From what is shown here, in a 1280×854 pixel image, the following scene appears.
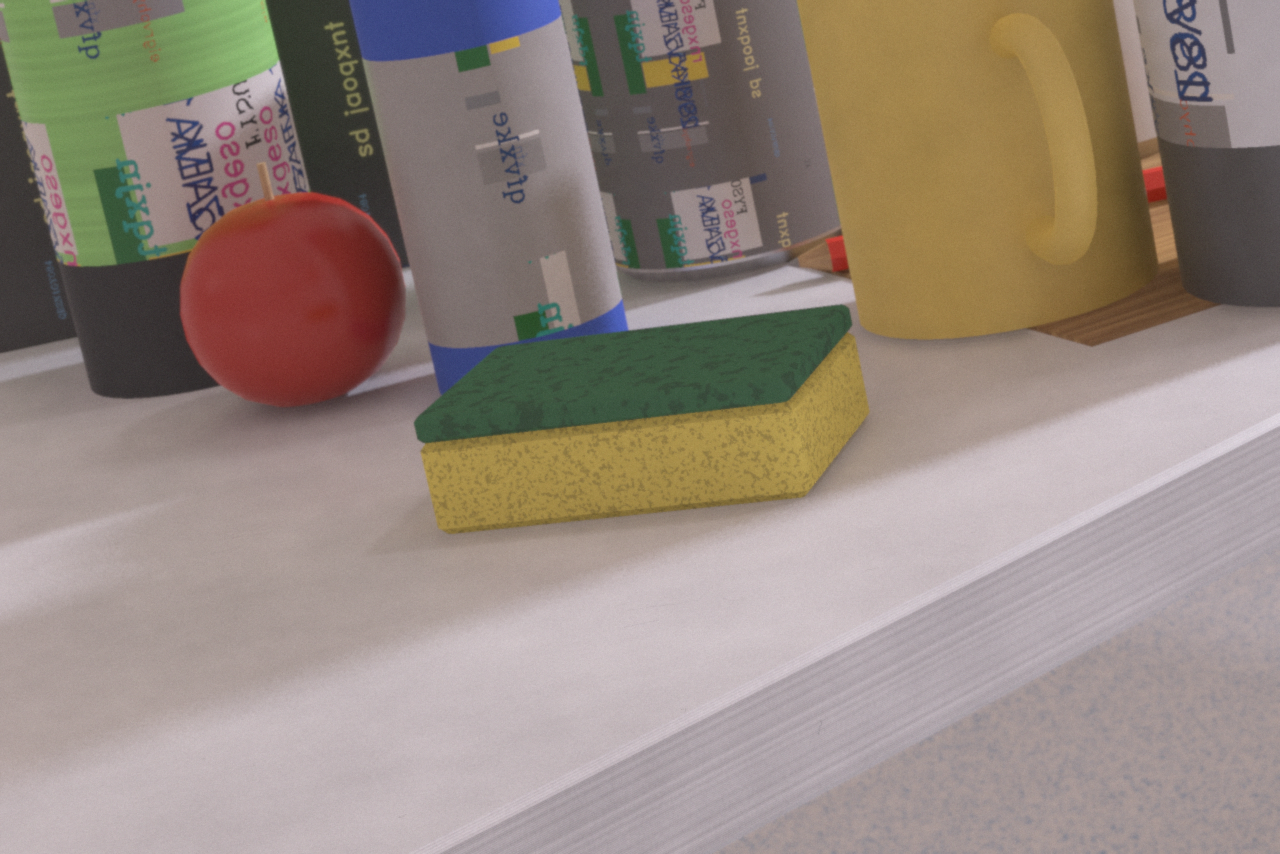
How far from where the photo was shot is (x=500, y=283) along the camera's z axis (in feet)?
3.004

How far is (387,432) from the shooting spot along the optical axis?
0.918 meters

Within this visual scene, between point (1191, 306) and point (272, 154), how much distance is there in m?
0.282

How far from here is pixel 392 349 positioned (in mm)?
959

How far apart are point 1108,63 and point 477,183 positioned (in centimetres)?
16.3

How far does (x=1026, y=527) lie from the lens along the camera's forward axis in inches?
28.88

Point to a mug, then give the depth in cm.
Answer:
[980, 160], 87.1 cm

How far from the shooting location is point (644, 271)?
3.318ft

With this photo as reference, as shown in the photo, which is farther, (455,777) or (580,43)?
(580,43)

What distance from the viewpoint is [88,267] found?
1007mm

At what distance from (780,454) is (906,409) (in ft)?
0.212

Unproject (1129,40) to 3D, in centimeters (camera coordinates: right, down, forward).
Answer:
(14.2, -11.2, 102.6)

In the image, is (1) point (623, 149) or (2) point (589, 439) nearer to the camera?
(2) point (589, 439)

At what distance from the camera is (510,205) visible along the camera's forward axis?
0.911 metres

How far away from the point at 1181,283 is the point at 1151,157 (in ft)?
0.499

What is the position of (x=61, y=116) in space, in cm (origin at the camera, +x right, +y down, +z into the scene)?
(-16.3, -8.7, 99.3)

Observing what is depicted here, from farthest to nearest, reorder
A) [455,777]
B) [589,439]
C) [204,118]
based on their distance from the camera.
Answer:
[204,118], [589,439], [455,777]

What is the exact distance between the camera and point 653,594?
0.742 metres
